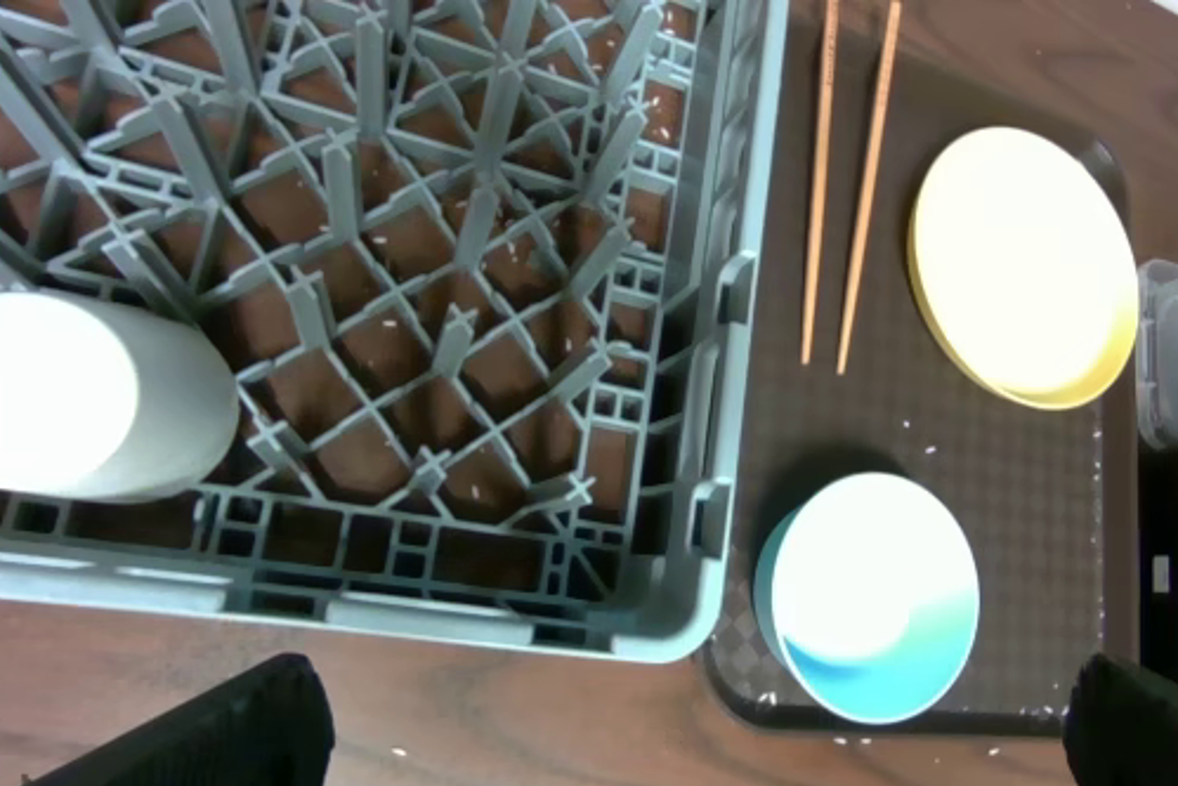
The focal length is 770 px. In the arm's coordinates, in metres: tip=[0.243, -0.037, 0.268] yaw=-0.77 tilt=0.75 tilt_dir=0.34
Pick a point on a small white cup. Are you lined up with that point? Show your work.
Small white cup: at (81, 390)
Where the gripper would land if lowered vertically: (480, 619)
Gap right in the picture ≈ -0.119 m
Gap up in the picture ≈ 0.065 m
Picture right, in the arm's axes = (cos(yaw), sin(yaw)) = (cos(-0.77), sin(-0.77)) = (0.718, -0.696)
Picture up, in the arm's axes = (-sin(yaw), cos(yaw)) = (0.696, 0.718)
Move = gap right × picture right + gap up × picture up = -0.119 × (0.718, -0.696) + 0.065 × (0.696, 0.718) = (-0.040, 0.129) m
New position = tip + move = (0.243, -0.037) + (-0.040, 0.129) = (0.203, 0.092) m
Distance to move = √((-0.040)² + 0.129²) = 0.135 m
Lined up (within 0.02 m)? 0.135 ≥ 0.02, so no
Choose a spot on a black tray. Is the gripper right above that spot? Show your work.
Black tray: at (1025, 468)
Where the gripper would land if lowered vertically: (480, 619)
Gap right in the picture ≈ 0.340 m
Gap up in the picture ≈ 0.083 m
Picture right, in the arm's axes = (cos(yaw), sin(yaw)) = (cos(-0.77), sin(-0.77)) = (0.718, -0.696)
Picture up, in the arm's axes = (-sin(yaw), cos(yaw)) = (0.696, 0.718)
Move = gap right × picture right + gap up × picture up = 0.340 × (0.718, -0.696) + 0.083 × (0.696, 0.718) = (0.302, -0.177) m
New position = tip + move = (0.243, -0.037) + (0.302, -0.177) = (0.545, -0.214) m
Distance to move = √(0.302² + (-0.177)²) = 0.350 m
Lined up (within 0.02 m)? 0.350 ≥ 0.02, so no
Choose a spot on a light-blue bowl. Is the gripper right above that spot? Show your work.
Light-blue bowl: at (879, 692)
Where the gripper would land if lowered vertically: (480, 619)
Gap right in the picture ≈ 0.209 m
Gap up in the picture ≈ -0.042 m
Picture right, in the arm's axes = (cos(yaw), sin(yaw)) = (cos(-0.77), sin(-0.77)) = (0.718, -0.696)
Picture up, in the arm's axes = (-sin(yaw), cos(yaw)) = (0.696, 0.718)
Move = gap right × picture right + gap up × picture up = 0.209 × (0.718, -0.696) + (-0.042) × (0.696, 0.718) = (0.121, -0.176) m
New position = tip + move = (0.243, -0.037) + (0.121, -0.176) = (0.364, -0.213) m
Distance to move = √(0.121² + (-0.176)²) = 0.214 m
Lined up (within 0.02 m)? 0.214 ≥ 0.02, so no
